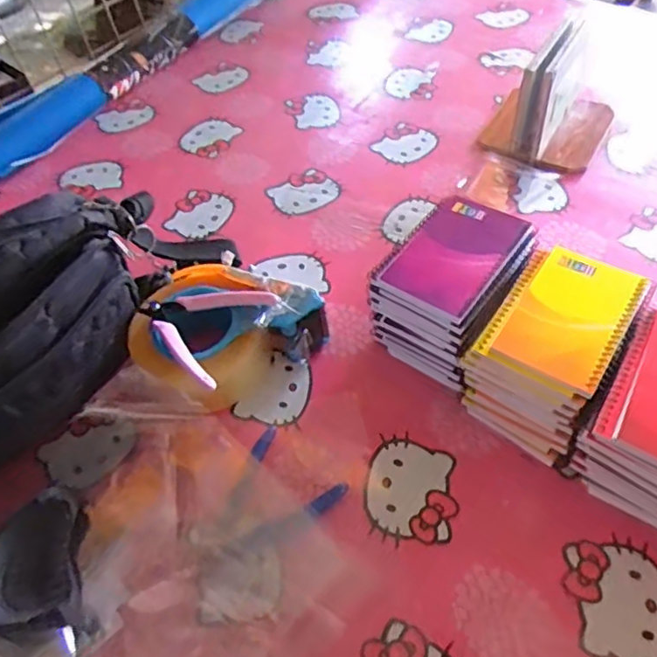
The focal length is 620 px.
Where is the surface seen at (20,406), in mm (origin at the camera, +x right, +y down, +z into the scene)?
(-244, 62, 494)

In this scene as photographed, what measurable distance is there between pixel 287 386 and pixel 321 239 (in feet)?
0.614

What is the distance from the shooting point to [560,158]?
0.737m

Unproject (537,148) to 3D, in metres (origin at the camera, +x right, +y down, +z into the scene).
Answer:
(0.246, -0.212, 0.723)

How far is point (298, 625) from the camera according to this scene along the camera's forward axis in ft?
1.450

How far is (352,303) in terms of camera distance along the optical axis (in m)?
0.621

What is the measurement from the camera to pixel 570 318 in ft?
1.606

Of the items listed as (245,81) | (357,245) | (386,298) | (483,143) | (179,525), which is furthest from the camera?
(245,81)

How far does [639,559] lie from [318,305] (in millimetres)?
337

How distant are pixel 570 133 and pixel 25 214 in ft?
2.043

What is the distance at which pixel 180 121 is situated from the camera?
0.842 meters

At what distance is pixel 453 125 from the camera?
800 millimetres

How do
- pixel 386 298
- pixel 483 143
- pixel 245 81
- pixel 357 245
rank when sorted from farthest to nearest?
pixel 245 81, pixel 483 143, pixel 357 245, pixel 386 298

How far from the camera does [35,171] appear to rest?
2.765 ft

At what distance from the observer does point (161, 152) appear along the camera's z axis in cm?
81.5

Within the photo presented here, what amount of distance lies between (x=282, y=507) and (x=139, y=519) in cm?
11.4

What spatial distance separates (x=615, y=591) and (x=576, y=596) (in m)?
0.028

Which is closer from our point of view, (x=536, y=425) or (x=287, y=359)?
(x=536, y=425)

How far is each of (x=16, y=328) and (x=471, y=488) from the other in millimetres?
370

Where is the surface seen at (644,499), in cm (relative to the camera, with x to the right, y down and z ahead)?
(23.6, 12.8, 46.8)

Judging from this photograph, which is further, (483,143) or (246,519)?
(483,143)

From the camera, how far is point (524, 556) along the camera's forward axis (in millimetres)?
463

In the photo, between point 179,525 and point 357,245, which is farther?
point 357,245
